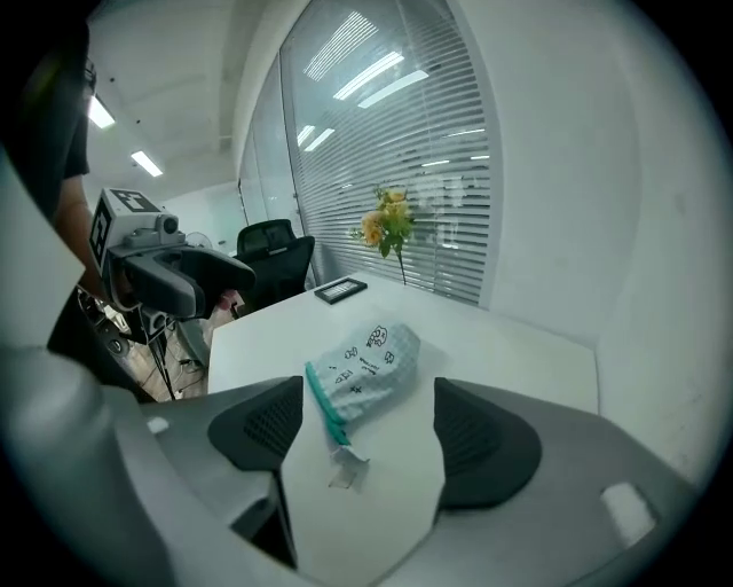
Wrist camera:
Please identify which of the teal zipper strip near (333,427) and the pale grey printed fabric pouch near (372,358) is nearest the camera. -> The teal zipper strip.
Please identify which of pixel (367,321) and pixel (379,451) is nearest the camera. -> Pixel (379,451).
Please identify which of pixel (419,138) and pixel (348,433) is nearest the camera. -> Pixel (348,433).
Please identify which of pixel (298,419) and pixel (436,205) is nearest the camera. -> Pixel (298,419).
